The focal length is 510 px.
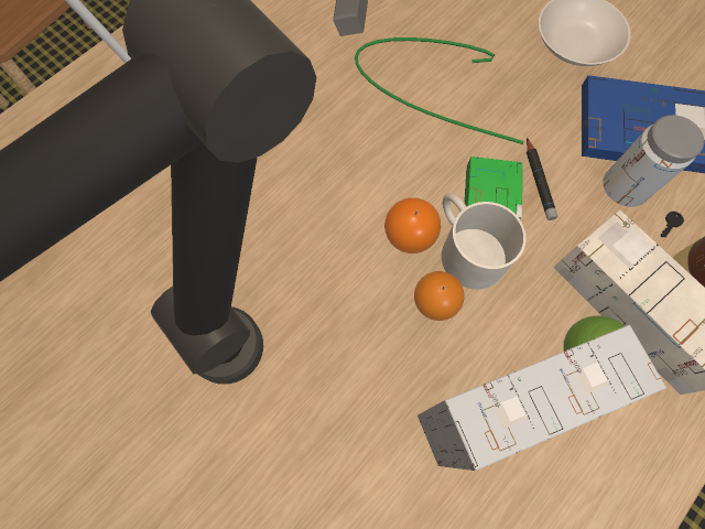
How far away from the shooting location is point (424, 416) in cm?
54.9

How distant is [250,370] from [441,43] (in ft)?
1.843

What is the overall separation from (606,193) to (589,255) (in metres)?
0.154

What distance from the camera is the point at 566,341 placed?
592 millimetres

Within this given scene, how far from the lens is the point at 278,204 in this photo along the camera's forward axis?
69.0 cm

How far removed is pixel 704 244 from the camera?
1.970 ft

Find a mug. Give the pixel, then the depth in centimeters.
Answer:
[480,241], 67.0 centimeters

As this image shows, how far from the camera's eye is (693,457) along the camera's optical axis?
58.4cm

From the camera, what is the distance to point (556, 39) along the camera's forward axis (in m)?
0.789

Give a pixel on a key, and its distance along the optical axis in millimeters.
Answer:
(672, 223), 683 millimeters

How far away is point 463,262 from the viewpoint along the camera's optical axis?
596 mm

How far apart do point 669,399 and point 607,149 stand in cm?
33.1

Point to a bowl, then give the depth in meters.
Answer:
(584,31), 0.795 meters

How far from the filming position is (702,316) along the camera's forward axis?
1.851ft

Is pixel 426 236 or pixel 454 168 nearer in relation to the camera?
pixel 426 236

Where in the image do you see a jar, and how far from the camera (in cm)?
[653,160], 59.8 cm

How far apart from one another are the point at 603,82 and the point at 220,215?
25.54 inches

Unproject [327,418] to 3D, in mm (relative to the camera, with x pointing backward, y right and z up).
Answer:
(-594, -29, -178)

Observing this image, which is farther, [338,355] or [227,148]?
[338,355]

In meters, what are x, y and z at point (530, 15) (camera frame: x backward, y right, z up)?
(-0.810, 0.281, 0.393)

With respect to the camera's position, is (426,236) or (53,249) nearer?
(426,236)
